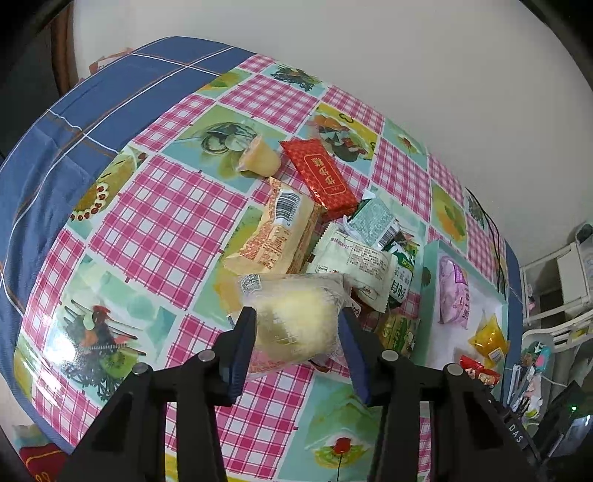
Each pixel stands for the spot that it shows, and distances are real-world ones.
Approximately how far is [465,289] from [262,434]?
29.6 centimetres

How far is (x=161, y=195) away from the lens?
193mm

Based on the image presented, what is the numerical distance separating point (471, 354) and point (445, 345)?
9.5cm

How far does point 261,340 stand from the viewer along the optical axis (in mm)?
123

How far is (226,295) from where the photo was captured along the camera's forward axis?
18.7 cm

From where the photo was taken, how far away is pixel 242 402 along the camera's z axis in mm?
157

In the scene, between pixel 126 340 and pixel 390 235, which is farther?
pixel 390 235

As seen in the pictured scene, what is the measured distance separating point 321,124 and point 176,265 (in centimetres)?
27.8

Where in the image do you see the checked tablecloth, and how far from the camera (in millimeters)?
(166, 208), 192 millimeters

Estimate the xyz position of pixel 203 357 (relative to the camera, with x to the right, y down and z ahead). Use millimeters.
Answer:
(-34, 37, 73)

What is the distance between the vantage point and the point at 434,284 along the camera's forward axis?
24.2 centimetres

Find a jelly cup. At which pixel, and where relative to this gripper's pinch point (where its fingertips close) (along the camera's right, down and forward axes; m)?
[259,160], offset (-0.035, -0.129, 0.081)

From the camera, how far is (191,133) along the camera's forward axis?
0.23 metres

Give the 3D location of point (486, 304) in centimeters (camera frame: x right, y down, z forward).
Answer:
(38.2, 9.9, 32.7)

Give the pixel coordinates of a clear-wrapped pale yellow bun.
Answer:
(296, 322)

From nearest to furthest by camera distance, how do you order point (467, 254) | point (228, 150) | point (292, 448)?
1. point (292, 448)
2. point (228, 150)
3. point (467, 254)

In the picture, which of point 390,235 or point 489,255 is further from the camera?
point 489,255

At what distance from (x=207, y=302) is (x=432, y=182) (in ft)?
1.40

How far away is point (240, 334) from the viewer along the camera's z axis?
0.09m

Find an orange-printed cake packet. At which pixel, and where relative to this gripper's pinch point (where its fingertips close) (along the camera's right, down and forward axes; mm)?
[278,233], offset (-14, -52, 53)

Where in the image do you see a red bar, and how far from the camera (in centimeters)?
(323, 178), 25.4 centimeters

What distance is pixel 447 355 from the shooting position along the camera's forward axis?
0.819ft
